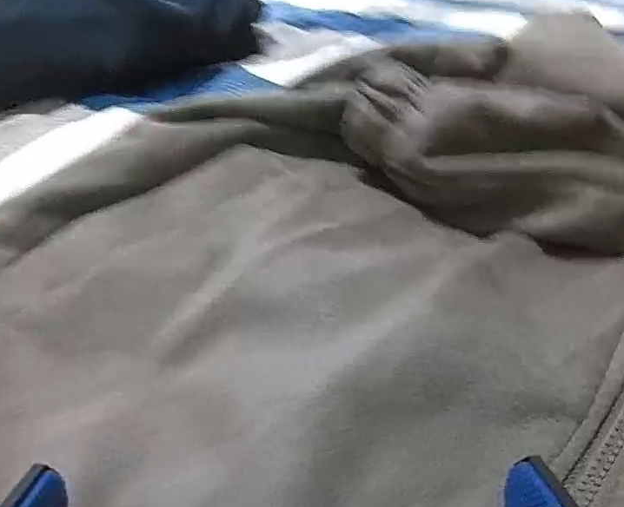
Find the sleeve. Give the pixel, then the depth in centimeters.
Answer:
(588, 156), 22.1 centimeters

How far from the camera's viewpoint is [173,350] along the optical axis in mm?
170

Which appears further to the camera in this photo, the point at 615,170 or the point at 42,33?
the point at 42,33

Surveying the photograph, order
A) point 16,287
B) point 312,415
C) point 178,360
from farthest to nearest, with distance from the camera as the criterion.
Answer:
1. point 16,287
2. point 178,360
3. point 312,415

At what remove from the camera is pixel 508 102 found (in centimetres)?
23.7

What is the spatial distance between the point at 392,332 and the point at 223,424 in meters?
0.055

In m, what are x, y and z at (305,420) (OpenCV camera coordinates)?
(-0.001, 0.042, 0.130)

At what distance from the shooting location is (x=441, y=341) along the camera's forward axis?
150mm

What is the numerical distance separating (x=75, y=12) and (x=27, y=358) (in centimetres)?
46.7

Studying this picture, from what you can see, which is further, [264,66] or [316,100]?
[264,66]

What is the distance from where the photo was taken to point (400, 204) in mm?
239

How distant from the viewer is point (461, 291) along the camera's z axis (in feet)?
0.556

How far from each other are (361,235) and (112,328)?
4.01 inches

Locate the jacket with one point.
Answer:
(284,365)

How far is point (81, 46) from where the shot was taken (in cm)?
49.6

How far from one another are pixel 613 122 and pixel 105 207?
25.2cm

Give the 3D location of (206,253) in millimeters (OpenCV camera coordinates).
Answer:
(-42, -1, 210)

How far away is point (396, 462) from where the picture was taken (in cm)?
11.9

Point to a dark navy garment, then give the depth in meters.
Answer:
[58, 35], 0.494 meters

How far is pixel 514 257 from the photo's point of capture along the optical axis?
7.79 inches
